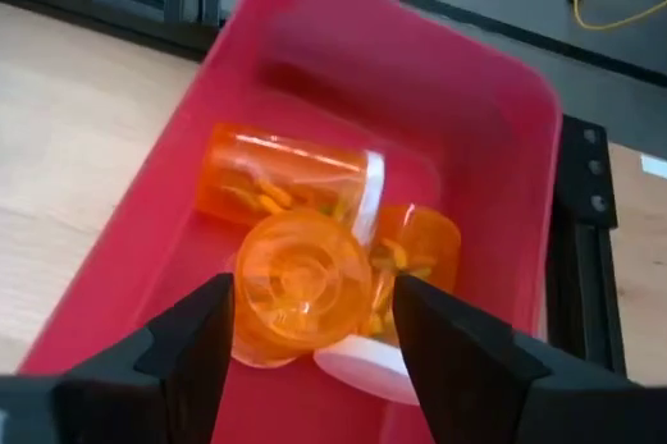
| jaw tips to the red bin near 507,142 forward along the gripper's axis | 0.084 m. |
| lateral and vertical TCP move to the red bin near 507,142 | 0.089 m to the right, 0.029 m up. |
